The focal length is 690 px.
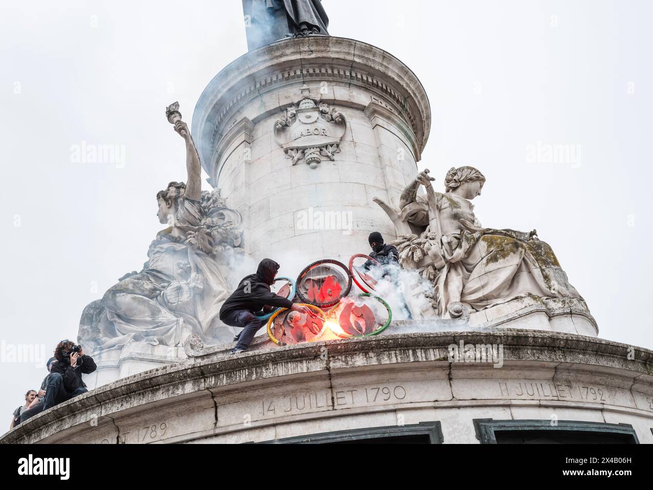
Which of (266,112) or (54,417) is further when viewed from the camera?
(266,112)

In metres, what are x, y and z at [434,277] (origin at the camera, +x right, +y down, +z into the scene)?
(1.85, 0.56, 11.87)

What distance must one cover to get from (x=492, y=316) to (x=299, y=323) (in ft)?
10.6

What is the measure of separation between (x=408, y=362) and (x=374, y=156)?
779 cm

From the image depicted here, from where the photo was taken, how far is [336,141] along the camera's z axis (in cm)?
1543

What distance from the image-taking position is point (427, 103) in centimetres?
1869

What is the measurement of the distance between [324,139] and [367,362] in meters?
7.79

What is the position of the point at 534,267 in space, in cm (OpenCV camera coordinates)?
(346, 38, 1151)

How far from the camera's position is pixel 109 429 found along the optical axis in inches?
360

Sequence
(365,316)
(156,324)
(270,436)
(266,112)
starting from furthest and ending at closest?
(266,112), (156,324), (365,316), (270,436)

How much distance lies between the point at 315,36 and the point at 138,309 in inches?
327

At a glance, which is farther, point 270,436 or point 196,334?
point 196,334

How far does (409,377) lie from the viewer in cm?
886

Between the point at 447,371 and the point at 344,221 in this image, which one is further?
the point at 344,221

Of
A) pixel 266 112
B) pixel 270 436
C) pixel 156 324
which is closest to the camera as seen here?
pixel 270 436

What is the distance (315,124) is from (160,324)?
620cm

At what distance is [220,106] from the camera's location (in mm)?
17384

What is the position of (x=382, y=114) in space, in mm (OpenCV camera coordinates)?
(1362, -3163, 16769)

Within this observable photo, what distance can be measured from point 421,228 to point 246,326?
196 inches

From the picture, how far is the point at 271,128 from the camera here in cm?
1625

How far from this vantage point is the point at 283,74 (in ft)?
55.0

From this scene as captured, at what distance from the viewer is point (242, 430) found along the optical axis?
8630mm

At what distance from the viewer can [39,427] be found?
30.7 feet
